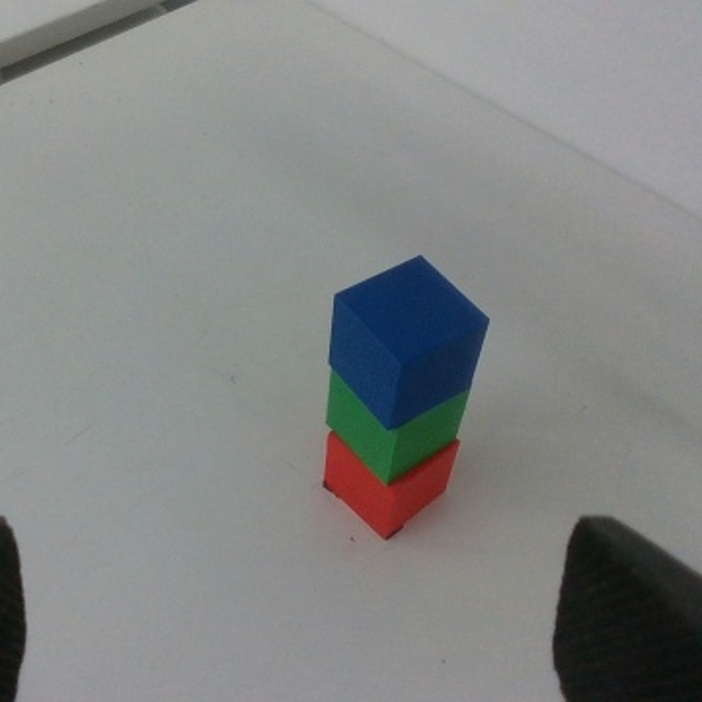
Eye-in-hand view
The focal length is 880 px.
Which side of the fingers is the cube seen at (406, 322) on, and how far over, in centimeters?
Roughly 6 cm right.

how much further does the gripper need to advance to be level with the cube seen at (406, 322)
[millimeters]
Looks like 262 mm.

